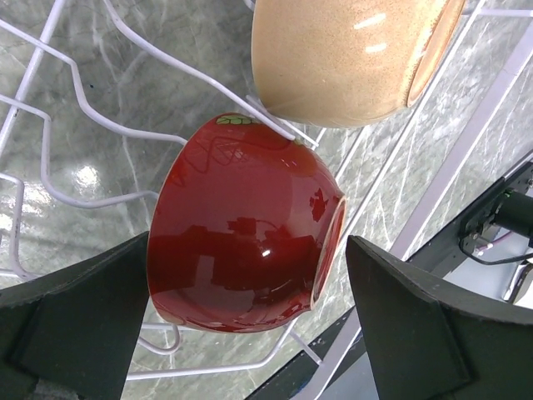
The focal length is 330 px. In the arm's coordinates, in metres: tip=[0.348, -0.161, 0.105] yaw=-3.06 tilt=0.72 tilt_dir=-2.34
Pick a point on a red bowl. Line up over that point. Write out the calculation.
Red bowl: pixel (246, 224)
Spot straight below the gripper: (252, 240)
Error right in the image ~ -0.012 m
Error up in the image ~ 0.020 m
Image right, in the arm's axes = (cos(yaw), sin(yaw)) = (cos(-3.06), sin(-3.06)) = (-0.997, -0.082)
Image up, in the arm's axes = (-sin(yaw), cos(yaw)) = (0.082, -0.997)
Move = error right * image right + error up * image up = -0.012 * (-0.997, -0.082) + 0.020 * (0.082, -0.997) = (0.014, -0.019) m
New position = tip + move = (0.348, -0.161) + (0.014, -0.019) = (0.362, -0.180) m
Distance to move = sqrt(0.014**2 + (-0.019)**2) = 0.024 m
Lined up to begin with (within 0.02 m)? 0.024 >= 0.02, so no
